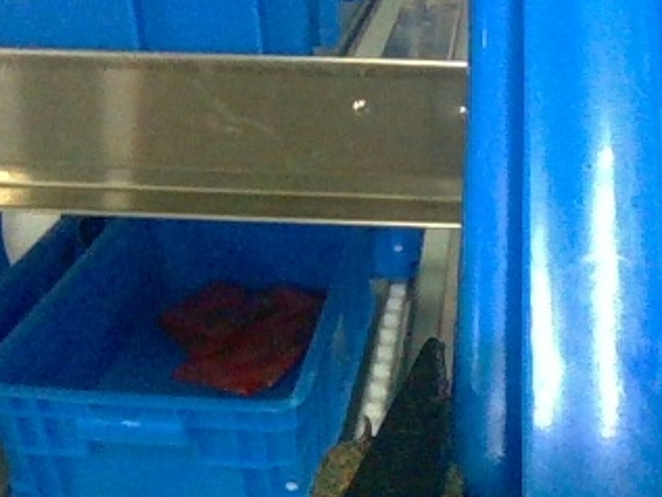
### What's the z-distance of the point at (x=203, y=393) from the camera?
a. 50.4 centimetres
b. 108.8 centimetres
b

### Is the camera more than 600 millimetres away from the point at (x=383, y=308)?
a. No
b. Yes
b

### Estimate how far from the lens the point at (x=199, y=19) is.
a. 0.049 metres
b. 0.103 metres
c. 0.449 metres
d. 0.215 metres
c

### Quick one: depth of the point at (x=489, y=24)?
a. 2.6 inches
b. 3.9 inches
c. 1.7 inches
b

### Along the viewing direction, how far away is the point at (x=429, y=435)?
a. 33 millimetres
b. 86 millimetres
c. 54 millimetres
b

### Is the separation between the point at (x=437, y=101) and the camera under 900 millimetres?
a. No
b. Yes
b

